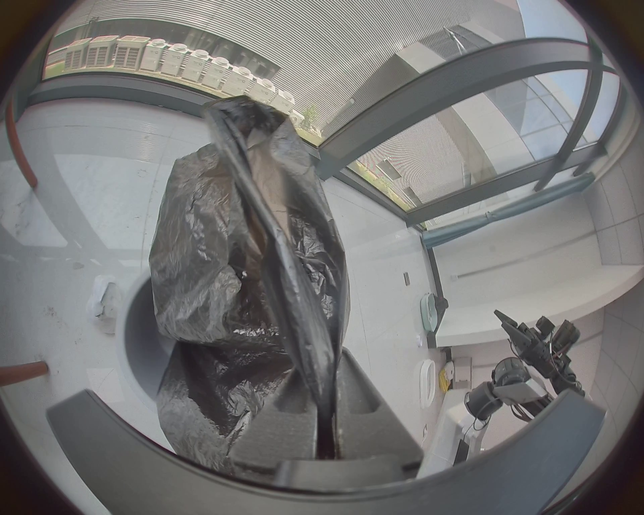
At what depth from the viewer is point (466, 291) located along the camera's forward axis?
2.096 metres

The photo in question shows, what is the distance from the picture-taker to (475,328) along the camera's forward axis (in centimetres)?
135.4

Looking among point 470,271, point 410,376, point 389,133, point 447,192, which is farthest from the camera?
point 470,271

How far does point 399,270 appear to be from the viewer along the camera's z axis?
1.354 metres

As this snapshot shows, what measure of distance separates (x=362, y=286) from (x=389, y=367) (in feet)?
1.781

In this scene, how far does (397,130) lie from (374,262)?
0.720m

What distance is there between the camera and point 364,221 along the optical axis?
1.097 meters

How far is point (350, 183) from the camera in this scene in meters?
1.056

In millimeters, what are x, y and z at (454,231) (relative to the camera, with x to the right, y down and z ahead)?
(1838, -362, 2031)

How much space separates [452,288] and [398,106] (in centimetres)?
267.0

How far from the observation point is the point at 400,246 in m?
1.510

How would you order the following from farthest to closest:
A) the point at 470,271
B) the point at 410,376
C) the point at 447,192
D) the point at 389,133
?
the point at 470,271
the point at 447,192
the point at 410,376
the point at 389,133

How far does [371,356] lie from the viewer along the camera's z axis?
0.788m

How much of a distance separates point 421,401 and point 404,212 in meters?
1.934

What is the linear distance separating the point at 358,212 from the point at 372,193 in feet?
0.978

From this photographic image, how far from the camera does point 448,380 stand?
6.079 ft

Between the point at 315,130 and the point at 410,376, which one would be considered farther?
the point at 410,376

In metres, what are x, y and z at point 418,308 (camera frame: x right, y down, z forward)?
(0.933, 0.493, 1.516)

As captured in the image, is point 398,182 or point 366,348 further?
point 398,182

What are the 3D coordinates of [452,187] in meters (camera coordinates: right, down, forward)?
(1.335, -0.711, 1.440)

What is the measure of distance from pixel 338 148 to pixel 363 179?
0.490 m

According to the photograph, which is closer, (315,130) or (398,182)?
(315,130)

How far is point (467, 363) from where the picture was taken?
193.8 centimetres
